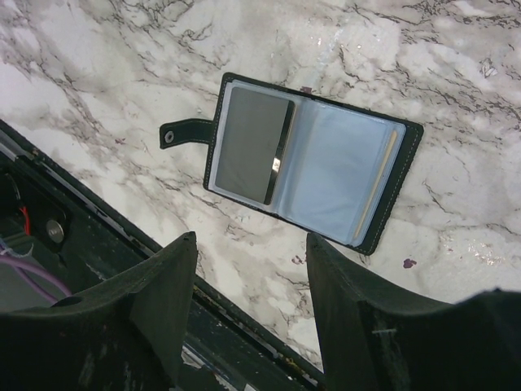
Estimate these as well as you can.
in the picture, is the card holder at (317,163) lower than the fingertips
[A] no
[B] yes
[A] no
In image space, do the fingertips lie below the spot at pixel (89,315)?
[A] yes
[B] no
[B] no
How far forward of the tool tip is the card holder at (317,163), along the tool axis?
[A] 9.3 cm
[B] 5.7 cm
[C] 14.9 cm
[A] 9.3 cm
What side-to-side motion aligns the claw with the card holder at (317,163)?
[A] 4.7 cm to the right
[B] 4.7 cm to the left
[A] 4.7 cm to the right
